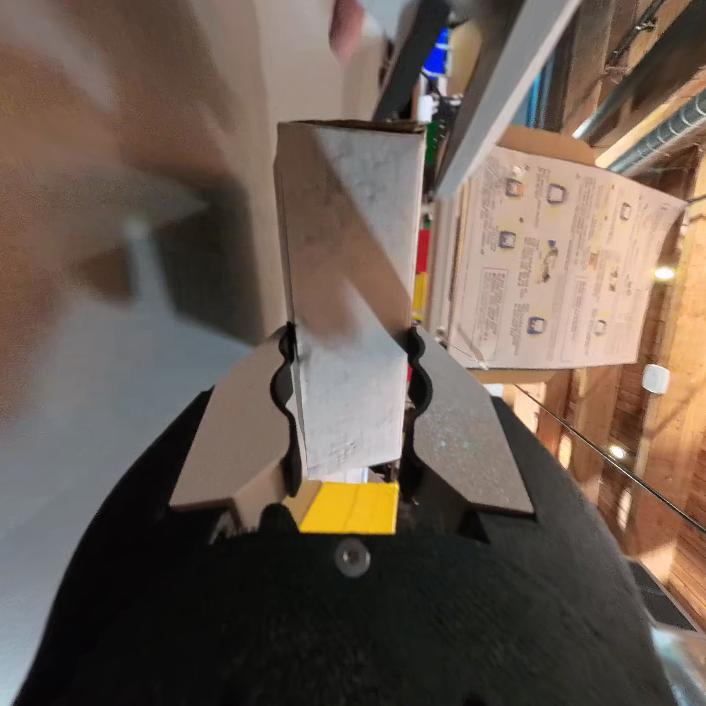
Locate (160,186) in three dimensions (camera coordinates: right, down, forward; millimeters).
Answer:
(-83, -72, 127)

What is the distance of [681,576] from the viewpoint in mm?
2854

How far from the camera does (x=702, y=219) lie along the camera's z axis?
2.554 metres

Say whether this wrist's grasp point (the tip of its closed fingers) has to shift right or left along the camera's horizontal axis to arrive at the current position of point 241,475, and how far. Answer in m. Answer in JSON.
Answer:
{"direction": "left", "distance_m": 0.025}

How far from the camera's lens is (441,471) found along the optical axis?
6.8 centimetres

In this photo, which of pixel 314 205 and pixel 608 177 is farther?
pixel 608 177

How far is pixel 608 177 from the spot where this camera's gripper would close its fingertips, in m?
0.503

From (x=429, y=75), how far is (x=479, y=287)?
204.6cm

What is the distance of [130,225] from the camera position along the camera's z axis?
0.380 ft

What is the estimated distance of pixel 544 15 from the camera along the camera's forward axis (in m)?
0.071

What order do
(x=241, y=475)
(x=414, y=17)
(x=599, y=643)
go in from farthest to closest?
(x=414, y=17)
(x=241, y=475)
(x=599, y=643)

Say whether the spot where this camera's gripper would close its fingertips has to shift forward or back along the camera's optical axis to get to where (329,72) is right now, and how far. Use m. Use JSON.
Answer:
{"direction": "forward", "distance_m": 0.151}

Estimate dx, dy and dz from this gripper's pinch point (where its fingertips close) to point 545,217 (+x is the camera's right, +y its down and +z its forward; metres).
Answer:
(0.258, -0.168, 0.245)

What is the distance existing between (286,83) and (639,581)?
12.570 ft

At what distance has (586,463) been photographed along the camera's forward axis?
4111 mm

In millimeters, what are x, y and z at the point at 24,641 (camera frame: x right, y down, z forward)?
(-104, 92, 94)

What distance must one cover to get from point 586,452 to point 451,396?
17.416 feet

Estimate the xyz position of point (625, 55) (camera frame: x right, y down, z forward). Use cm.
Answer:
(367.1, -401.3, 399.4)

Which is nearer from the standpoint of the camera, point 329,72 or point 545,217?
point 329,72

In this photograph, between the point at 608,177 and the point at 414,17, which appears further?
the point at 608,177

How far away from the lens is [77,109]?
3.76 inches

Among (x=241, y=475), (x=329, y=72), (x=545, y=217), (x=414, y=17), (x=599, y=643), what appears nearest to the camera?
(x=599, y=643)

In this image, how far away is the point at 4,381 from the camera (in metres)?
0.084

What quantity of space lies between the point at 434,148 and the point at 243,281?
6.643 feet

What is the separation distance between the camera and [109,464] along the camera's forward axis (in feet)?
0.381

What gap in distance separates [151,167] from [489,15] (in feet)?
0.420

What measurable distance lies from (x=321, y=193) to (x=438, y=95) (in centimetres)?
233.6
